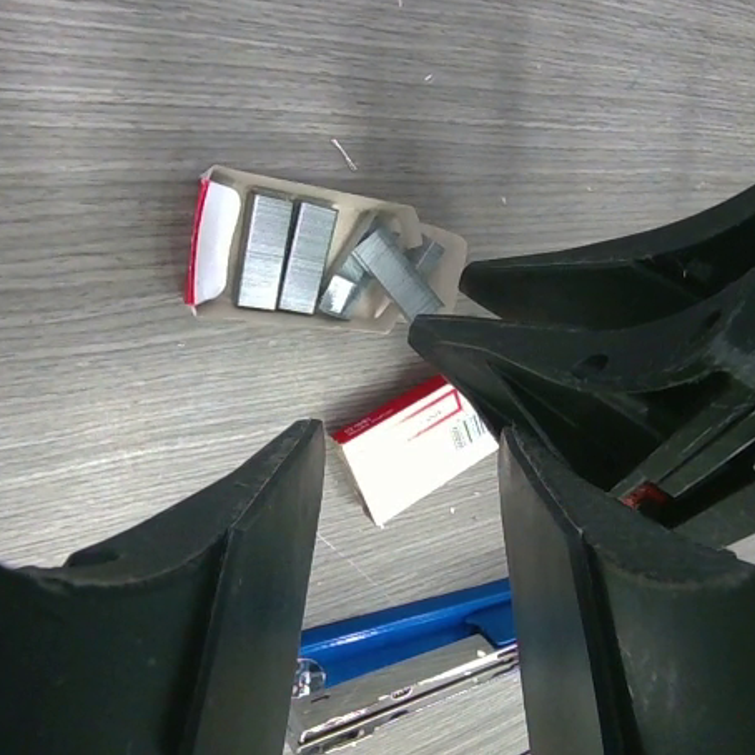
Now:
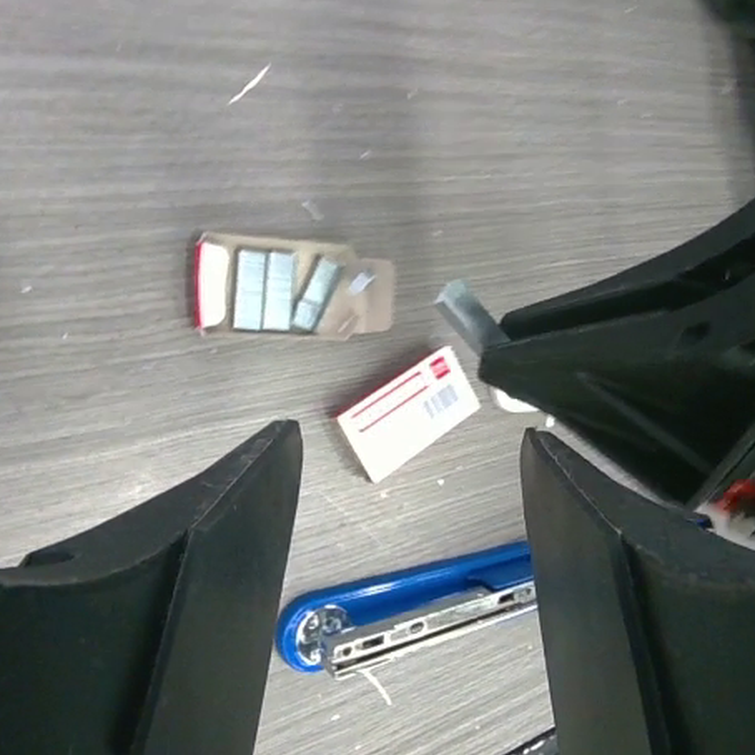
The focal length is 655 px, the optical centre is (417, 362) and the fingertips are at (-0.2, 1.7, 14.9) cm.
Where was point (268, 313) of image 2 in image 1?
[287, 288]
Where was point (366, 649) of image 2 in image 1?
[340, 716]
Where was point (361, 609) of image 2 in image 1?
[338, 660]
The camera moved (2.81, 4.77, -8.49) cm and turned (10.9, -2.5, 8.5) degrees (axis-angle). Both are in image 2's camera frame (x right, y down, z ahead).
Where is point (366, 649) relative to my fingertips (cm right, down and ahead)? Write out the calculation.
In image 1: (340, 716)
Lens distortion: small
Corrected for the turn = (340, 716) rotated by (-10.9, 2.5, -8.5) degrees = (431, 903)
Disparity in y = 903 - 649 = 254 px
Pixels from centre = 903 - 362 = 541 px
Depth = (focal length * move down - pixels from centre * move ahead) / disparity = (655 * 4.77 - 541 * (-8.49)) / 254 = (3124.35 - (-4593.09)) / 254 = 7717.44 / 254 = 30.4 cm
Right of the camera = (x - centre x) * depth / focal length = (366 - 417) * 30.4 / 655 = -2.4 cm
Down from the camera = (y - centre y) * depth / focal length = (649 - 362) * 30.4 / 655 = 13.3 cm
From the fingertips = (right, down, depth) - fingertips = (-2.4, 13.3, 30.4) - (-0.2, 1.7, 14.9) = (-2.2, 11.6, 15.5) cm
If I closed now, would that point be between the fingertips? no
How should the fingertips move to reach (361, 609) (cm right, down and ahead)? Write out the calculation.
In image 1: (338, 660)
Lens distortion: small
Corrected for the turn = (338, 660) rotated by (-10.9, 2.5, -8.5) degrees = (419, 833)
Disparity in y = 833 - 609 = 224 px
Pixels from centre = 833 - 362 = 471 px
Depth = (focal length * move down - pixels from centre * move ahead) / disparity = (655 * 4.77 - 471 * (-8.49)) / 224 = (3124.35 - (-3998.79)) / 224 = 7123.14 / 224 = 31.8 cm
Right of the camera = (x - centre x) * depth / focal length = (361 - 417) * 31.8 / 655 = -2.7 cm
Down from the camera = (y - centre y) * depth / focal length = (609 - 362) * 31.8 / 655 = 12.0 cm
From the fingertips = (right, down, depth) - fingertips = (-2.7, 12.0, 31.8) - (-0.2, 1.7, 14.9) = (-2.5, 10.3, 16.9) cm
If I closed now, would that point be between the fingertips? no
